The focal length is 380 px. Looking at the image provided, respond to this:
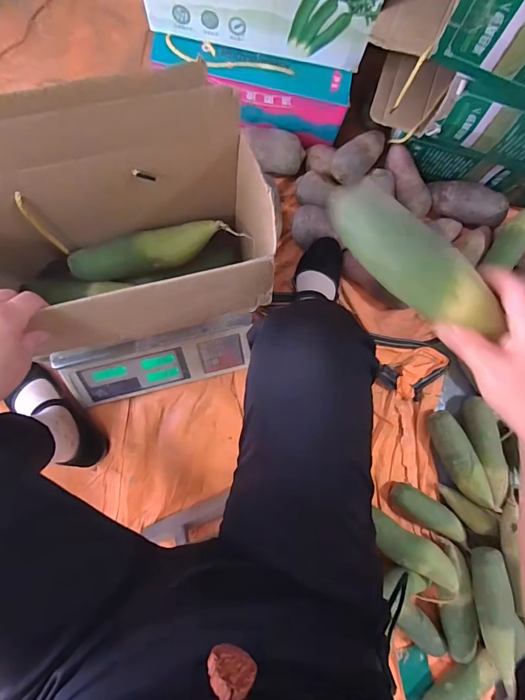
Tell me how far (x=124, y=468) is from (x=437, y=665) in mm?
728

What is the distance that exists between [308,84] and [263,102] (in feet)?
0.266

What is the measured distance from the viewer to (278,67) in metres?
0.676

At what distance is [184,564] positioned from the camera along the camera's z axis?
1.337ft

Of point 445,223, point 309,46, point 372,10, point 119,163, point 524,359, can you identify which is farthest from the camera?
point 445,223

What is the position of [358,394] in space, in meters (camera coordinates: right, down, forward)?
(0.087, 0.041, 0.344)

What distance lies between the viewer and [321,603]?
329 millimetres

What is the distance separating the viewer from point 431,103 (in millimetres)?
695

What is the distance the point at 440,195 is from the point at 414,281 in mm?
570

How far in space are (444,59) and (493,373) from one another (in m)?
0.486

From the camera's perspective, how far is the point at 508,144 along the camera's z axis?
0.635m

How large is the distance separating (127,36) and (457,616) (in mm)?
1284

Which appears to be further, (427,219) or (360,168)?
(427,219)

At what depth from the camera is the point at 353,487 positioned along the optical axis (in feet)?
1.147

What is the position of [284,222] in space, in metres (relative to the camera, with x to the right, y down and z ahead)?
(0.045, -0.250, 0.777)

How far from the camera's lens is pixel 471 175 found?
0.777m

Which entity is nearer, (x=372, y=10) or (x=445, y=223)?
(x=372, y=10)

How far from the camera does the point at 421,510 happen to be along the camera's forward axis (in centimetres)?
70.1

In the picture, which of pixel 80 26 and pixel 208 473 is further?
pixel 80 26

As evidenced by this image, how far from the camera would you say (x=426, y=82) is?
697 millimetres

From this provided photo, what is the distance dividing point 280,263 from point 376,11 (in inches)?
15.54

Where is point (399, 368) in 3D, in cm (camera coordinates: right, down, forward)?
(28.0, 4.0, 77.5)

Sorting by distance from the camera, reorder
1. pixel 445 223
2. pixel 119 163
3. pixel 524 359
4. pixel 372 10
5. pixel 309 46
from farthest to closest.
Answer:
1. pixel 445 223
2. pixel 309 46
3. pixel 372 10
4. pixel 119 163
5. pixel 524 359
